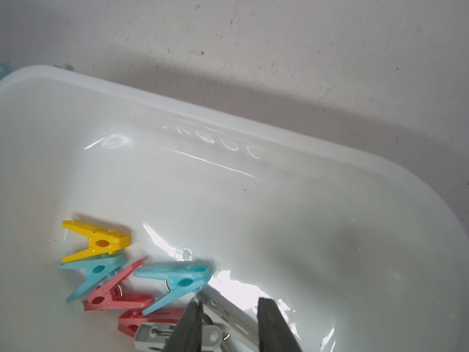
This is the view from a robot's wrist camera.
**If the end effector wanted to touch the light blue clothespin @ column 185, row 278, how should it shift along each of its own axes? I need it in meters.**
Left by 0.022 m, then down by 0.040 m, then forward by 0.048 m.

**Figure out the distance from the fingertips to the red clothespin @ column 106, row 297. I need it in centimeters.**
11.3 cm.

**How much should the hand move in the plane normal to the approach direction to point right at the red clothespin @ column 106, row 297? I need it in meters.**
Left by 0.083 m, then down by 0.060 m.

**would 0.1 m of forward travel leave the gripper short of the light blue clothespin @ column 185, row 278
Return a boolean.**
False

